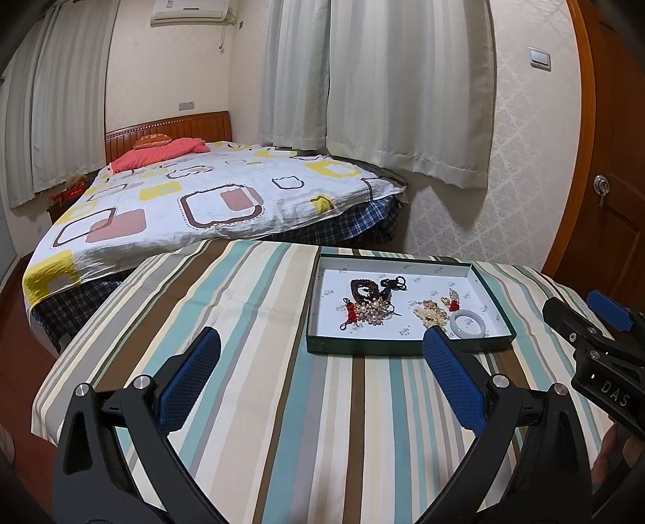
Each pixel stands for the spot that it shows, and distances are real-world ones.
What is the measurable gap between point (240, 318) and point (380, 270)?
0.911 feet

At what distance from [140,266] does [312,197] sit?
0.595 m

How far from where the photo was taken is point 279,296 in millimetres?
411

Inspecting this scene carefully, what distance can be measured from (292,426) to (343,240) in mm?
787

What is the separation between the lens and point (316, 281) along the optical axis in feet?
1.402

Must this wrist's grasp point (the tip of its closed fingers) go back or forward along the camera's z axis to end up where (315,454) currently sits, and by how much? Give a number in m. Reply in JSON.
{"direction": "forward", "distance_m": 0.065}

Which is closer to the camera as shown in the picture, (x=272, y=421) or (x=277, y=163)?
(x=272, y=421)

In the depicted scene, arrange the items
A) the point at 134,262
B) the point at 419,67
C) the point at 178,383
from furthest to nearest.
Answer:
the point at 419,67 > the point at 134,262 > the point at 178,383

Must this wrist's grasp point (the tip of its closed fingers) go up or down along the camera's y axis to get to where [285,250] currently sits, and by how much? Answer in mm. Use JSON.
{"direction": "up", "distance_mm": 56}

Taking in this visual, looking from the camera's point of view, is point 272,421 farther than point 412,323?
No

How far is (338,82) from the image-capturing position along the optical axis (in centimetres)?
100.5

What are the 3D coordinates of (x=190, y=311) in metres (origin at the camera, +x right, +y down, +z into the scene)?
(-0.215, 0.085, 0.359)

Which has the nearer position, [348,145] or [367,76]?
[367,76]

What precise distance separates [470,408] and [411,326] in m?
0.320

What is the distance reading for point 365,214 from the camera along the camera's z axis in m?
0.962

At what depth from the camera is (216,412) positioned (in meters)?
0.225

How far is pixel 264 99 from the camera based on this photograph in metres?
1.497

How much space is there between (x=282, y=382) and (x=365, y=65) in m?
1.198

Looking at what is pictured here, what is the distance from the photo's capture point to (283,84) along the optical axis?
1262 millimetres

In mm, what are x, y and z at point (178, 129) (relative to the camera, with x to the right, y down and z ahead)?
(-1450, -1320, 1940)

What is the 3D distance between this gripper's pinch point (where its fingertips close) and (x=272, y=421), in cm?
17.9

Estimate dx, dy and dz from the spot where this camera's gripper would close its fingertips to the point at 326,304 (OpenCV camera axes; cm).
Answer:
(0.8, 3.8, 27.1)

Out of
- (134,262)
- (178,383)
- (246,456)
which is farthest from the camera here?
(134,262)

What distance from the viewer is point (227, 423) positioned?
0.707 feet

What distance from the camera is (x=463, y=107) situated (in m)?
0.638

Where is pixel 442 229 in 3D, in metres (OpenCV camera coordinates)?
(0.531, -0.135, 1.005)

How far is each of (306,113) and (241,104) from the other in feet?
4.528
